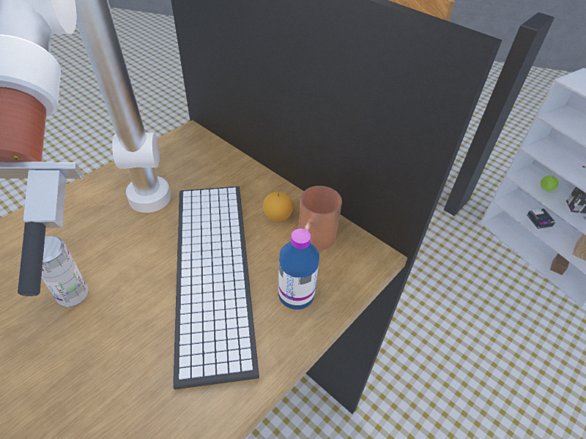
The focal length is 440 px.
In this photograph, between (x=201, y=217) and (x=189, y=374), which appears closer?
(x=189, y=374)

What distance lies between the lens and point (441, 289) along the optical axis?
72.50 inches

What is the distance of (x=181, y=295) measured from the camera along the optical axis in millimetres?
764

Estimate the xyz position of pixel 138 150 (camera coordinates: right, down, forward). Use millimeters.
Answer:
(-288, -129, 818)

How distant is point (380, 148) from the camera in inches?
29.91

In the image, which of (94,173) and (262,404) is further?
(94,173)

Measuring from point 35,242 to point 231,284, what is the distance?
1.476ft

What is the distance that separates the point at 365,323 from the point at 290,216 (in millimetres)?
371

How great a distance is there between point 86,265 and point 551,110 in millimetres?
1716

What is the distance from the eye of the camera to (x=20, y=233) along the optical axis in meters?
0.867

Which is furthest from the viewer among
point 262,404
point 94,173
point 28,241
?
point 94,173

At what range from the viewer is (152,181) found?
2.913ft

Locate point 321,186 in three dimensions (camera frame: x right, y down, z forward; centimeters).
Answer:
(5.6, -6.3, 84.4)

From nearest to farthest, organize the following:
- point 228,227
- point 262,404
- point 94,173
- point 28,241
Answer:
point 28,241 < point 262,404 < point 228,227 < point 94,173

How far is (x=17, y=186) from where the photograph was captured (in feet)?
7.084

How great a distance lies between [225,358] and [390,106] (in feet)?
1.566

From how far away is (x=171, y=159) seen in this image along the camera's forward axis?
3.414ft

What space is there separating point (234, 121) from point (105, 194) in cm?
32.9

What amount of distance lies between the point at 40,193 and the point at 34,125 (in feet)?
0.206

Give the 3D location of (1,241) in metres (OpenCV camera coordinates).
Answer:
(-0.565, 0.043, 0.851)

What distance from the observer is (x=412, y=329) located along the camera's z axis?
170.7cm

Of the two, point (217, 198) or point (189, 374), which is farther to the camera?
point (217, 198)

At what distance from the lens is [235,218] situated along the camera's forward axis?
0.895 metres
